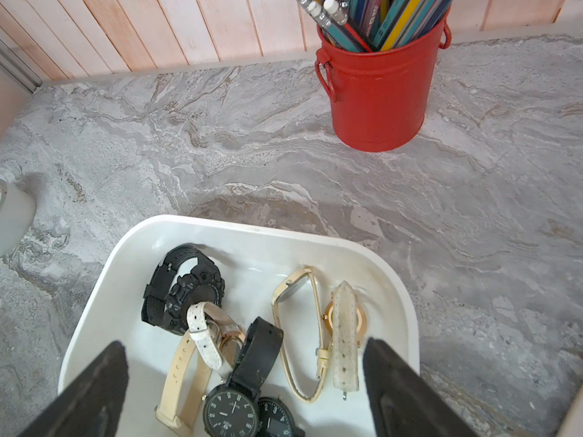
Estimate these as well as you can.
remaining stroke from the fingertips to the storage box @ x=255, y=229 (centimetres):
14
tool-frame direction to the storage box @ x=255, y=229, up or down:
down
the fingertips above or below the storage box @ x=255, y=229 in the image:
below
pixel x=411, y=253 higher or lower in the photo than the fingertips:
higher
